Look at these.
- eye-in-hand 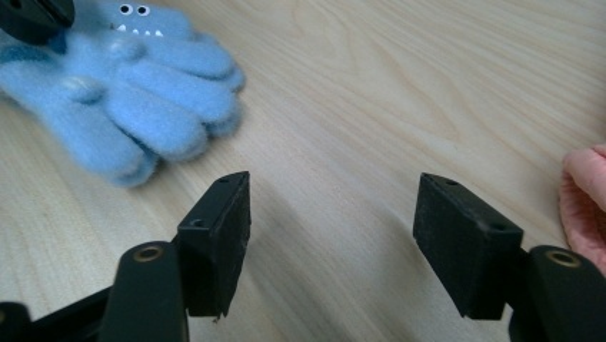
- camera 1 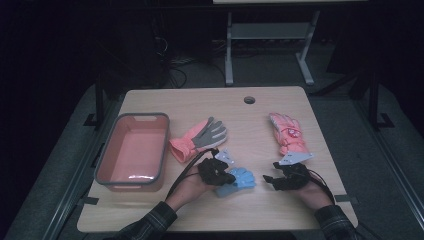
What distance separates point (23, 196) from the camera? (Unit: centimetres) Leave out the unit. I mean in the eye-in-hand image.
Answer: 11.9
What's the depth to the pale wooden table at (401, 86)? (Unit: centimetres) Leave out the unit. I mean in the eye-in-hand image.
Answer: 14.8
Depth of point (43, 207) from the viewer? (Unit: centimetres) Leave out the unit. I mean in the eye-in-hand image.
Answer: 11.6
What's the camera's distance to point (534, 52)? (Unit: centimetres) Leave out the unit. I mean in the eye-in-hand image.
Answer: 16.1
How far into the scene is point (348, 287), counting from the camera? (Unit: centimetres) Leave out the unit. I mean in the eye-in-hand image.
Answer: 10.3
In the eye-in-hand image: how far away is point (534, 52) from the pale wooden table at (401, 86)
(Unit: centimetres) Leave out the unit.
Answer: 7.9
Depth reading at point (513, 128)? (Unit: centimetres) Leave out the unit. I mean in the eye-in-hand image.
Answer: 13.6
